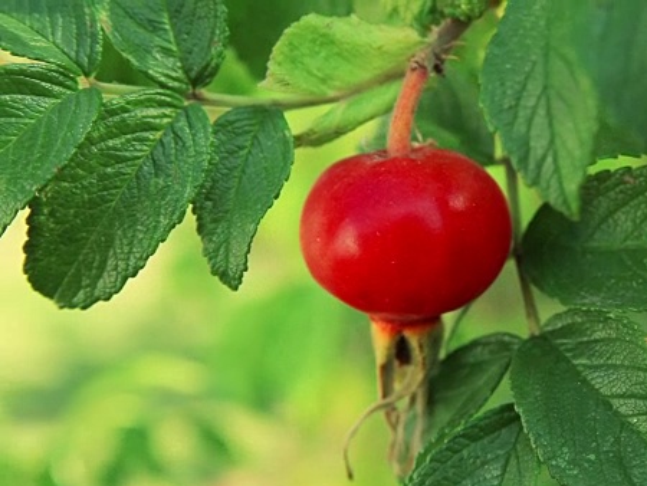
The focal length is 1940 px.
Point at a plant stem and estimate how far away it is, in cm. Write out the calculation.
Location: (248, 99)
Edges: (86, 85), (394, 79)
Apparent size = √((394 − 86)² + (85 − 79)²) = 308 px
Physical size ≈ 3.7 cm
Distance from the camera = focal length × physical size / apparent size = 1940 × 3.7 / 308 = 23.3 cm
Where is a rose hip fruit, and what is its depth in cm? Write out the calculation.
Location: (406, 233)
Edges: (301, 235), (511, 230)
Apparent size = √((511 − 301)² + (235 − 230)²) = 210 px
Physical size ≈ 2.5 cm
Distance from the camera = focal length × physical size / apparent size = 1940 × 2.5 / 210 = 23.1 cm
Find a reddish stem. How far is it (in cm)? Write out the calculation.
Location: (406, 109)
Edges: (394, 156), (419, 61)
Apparent size = √((419 − 394)² + (156 − 61)²) = 98 px
Physical size ≈ 1.2 cm
Distance from the camera = focal length × physical size / apparent size = 1940 × 1.2 / 98 = 23.8 cm
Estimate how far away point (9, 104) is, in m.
0.218
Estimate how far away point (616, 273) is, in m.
0.230
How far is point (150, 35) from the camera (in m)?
0.228
